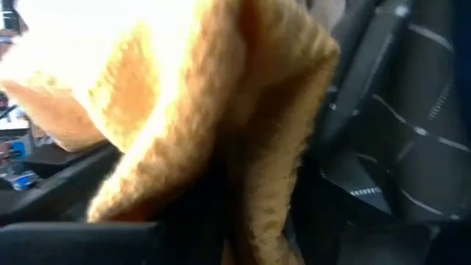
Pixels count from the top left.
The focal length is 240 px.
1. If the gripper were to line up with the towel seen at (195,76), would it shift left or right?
left
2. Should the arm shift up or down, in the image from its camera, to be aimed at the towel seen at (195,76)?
up
